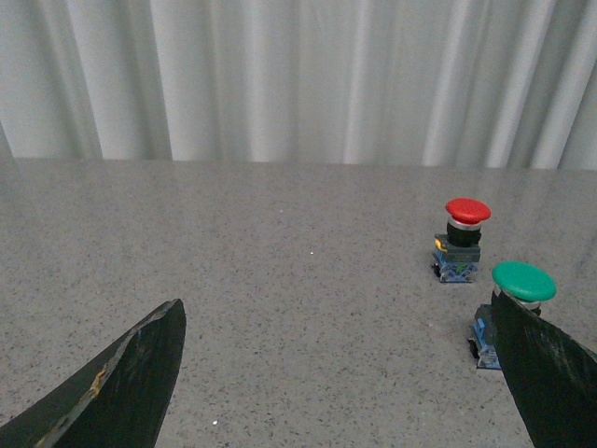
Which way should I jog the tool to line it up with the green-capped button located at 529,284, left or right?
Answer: Right
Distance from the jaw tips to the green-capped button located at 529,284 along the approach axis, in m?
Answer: 0.111 m
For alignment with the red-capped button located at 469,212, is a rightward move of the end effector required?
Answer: Yes
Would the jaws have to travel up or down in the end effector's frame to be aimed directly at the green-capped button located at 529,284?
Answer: Down
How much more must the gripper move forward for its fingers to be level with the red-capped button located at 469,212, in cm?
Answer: 21.4 cm
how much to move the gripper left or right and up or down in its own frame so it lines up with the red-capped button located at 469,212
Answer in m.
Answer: Right: 0.142 m / down: 0.085 m
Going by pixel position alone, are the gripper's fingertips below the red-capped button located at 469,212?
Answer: Yes
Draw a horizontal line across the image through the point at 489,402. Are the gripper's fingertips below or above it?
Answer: Above
